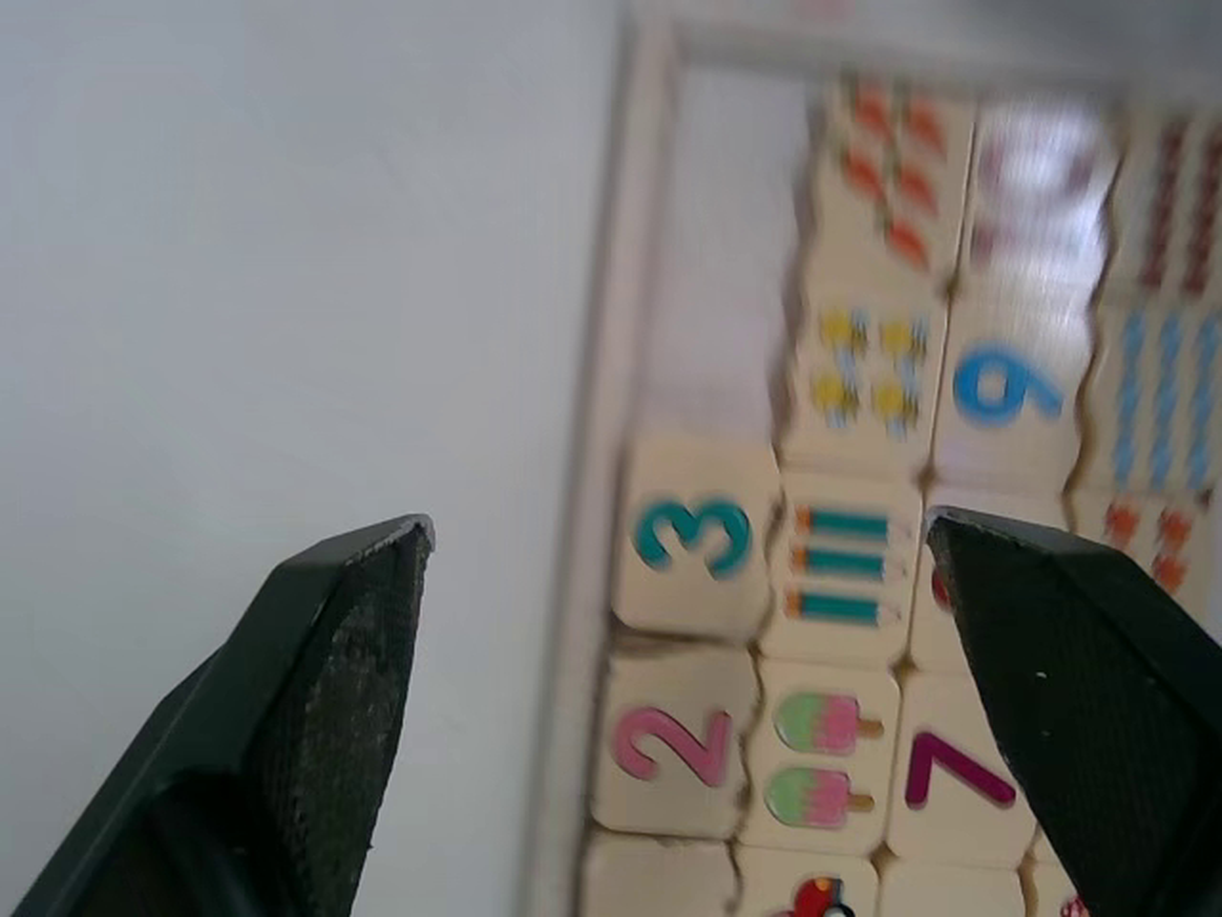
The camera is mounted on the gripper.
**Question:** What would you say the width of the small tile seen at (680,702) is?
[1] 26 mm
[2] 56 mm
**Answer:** 1

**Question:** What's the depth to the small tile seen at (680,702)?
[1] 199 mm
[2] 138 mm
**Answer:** 2

